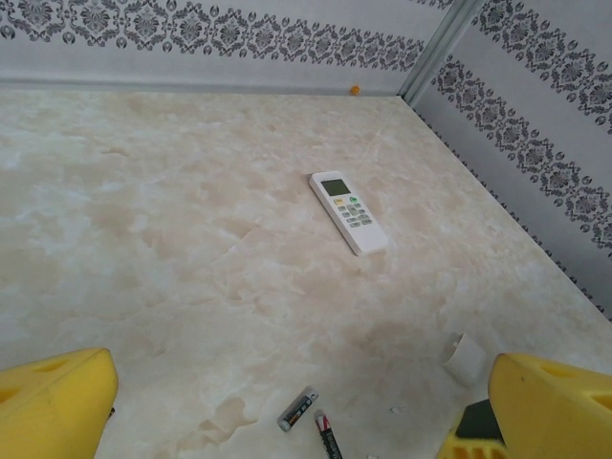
> In an image editor, if I drag the gripper horizontally until it overlaps the face-up remote, which direction, left or right, do I drag?
Right.
> If the camera fired its flash, would the dark battery at (328, 435) catch less of that light than the face-up remote?
No.
> When painting this scene from back to front, would the dark battery at (328, 435) be painted before the face-up remote?
No.
> Reading the photo row by row from the bottom, which of the face-up remote or the grey battery at (297, 408) would you reach first?
The grey battery.
